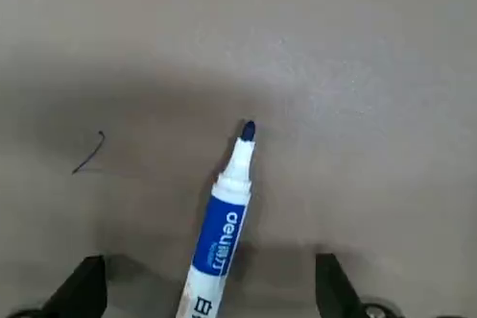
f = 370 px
Prompt: Give a pixel on a marker, and its distance along the optical axis in mm.
Response: 219,242, 135 millimetres

